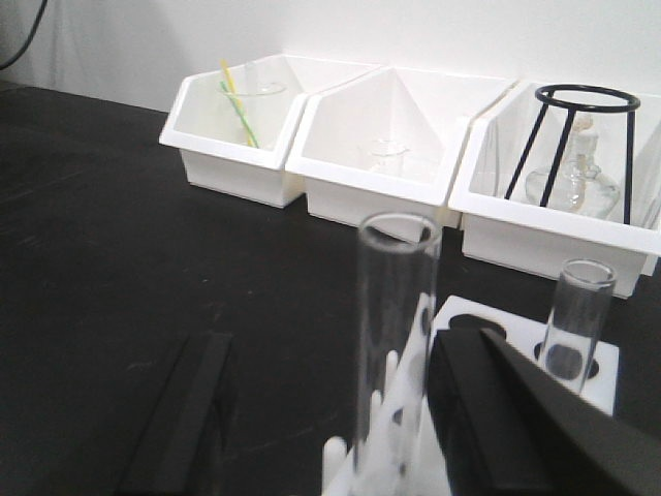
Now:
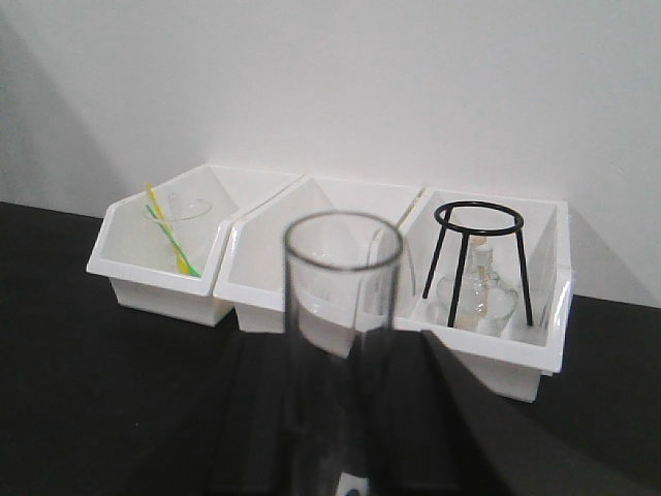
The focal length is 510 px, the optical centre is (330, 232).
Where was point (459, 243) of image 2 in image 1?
[558, 128]
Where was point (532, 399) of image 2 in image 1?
[628, 294]
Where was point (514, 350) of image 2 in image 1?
[619, 233]
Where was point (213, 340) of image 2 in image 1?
[281, 218]
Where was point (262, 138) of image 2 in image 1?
[342, 24]
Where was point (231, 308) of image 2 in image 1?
[302, 192]
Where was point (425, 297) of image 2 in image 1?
[508, 195]
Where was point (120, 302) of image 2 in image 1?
[190, 180]
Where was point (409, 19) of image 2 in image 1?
out of view
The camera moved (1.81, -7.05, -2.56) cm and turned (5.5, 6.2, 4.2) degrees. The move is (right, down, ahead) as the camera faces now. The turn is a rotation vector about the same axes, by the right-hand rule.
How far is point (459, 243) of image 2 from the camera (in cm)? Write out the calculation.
Match in image 1: (558, 128)
Lens distortion: small
Corrected for the turn = (558, 128) rotated by (-5.5, -6.2, -4.2) degrees = (486, 168)
Disparity in y = 168 - 243 = -75 px
Pixels from centre = 168 - 232 = -64 px
Depth = (focal length · move down - pixels from centre · move ahead) / disparity = (510 · (-7.05) - (-64) · (-2.56)) / (-75) = (-3595.5 - 163.84) / (-75) = -3759.34 / (-75) = 50.1 cm
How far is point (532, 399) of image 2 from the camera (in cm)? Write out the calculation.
Match in image 1: (628, 294)
Lens distortion: small
Corrected for the turn = (628, 294) rotated by (-5.5, -6.2, -4.2) degrees = (567, 320)
Disparity in y = 320 - 399 = -79 px
Pixels from centre = 320 - 232 = 88 px
Depth = (focal length · move down - pixels from centre · move ahead) / disparity = (510 · (-7.05) - 88 · (-2.56)) / (-79) = (-3595.5 - (-225.28)) / (-79) = -3370.22 / (-79) = 42.7 cm
